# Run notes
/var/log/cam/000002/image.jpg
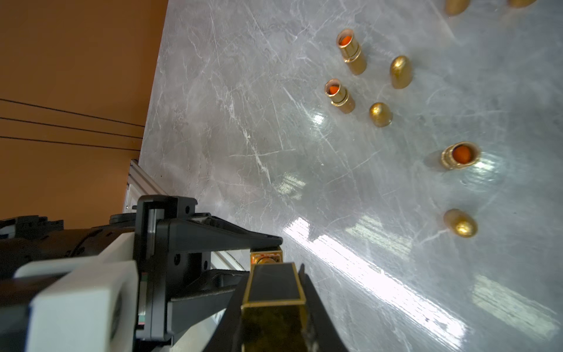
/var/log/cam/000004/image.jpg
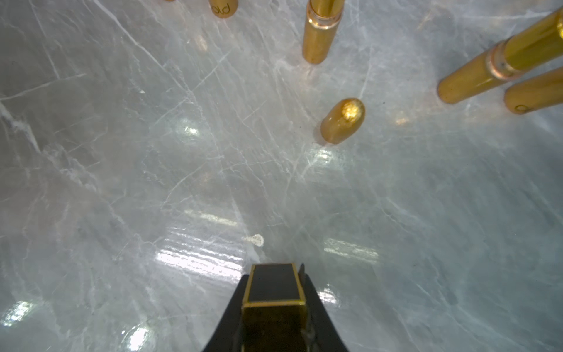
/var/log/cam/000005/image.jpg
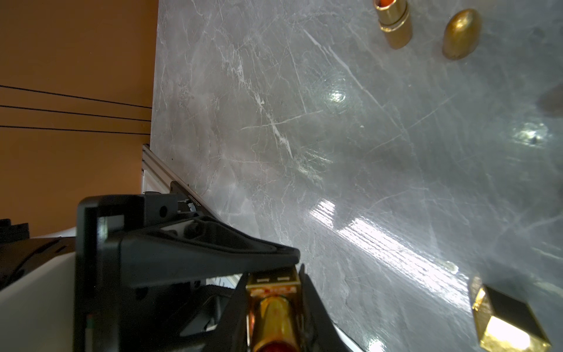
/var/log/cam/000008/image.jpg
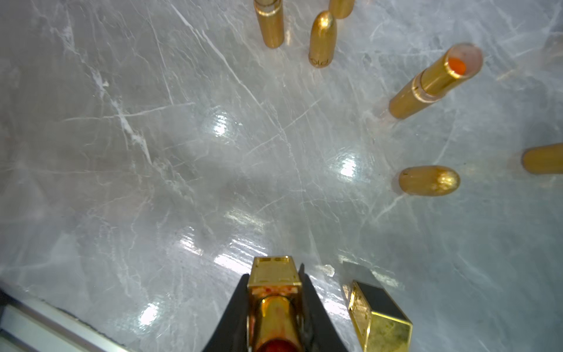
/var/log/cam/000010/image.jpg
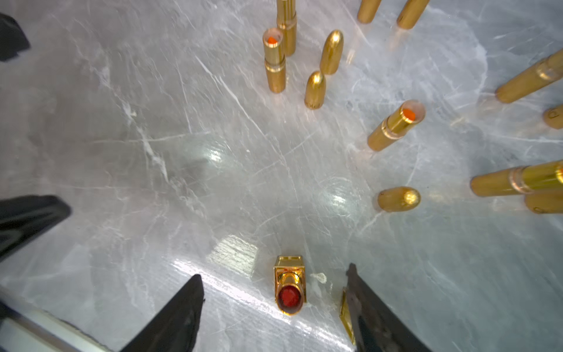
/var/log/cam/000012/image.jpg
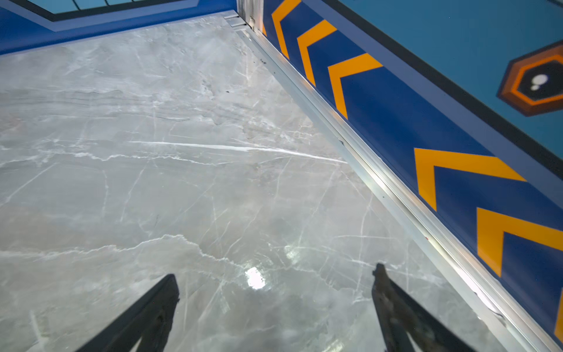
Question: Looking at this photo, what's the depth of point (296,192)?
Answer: About 7.7 inches from the camera.

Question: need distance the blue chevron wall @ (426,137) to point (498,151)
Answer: It's about 2.2 inches.

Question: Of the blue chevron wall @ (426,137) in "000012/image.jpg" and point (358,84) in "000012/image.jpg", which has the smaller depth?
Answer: The blue chevron wall @ (426,137) in "000012/image.jpg".

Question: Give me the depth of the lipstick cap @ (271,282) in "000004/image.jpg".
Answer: The lipstick cap @ (271,282) in "000004/image.jpg" sits about 3.4 inches away.

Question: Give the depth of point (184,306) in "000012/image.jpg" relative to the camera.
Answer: Depth: 5.7 inches.

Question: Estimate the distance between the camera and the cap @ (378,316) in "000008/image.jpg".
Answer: Around 4.4 inches.

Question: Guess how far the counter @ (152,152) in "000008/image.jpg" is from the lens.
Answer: Looks like 6.9 inches.

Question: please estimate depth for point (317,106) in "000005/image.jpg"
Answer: Its depth is about 8.7 inches.

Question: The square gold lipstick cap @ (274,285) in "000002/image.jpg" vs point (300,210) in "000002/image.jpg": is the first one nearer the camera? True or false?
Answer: True.

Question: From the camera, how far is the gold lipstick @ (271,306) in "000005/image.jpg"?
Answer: Approximately 2.9 inches.

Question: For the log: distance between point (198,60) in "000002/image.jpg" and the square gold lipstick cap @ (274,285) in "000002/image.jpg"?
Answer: About 18.2 inches.

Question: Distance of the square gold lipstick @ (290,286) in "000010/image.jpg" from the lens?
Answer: 4.6 inches, roughly.

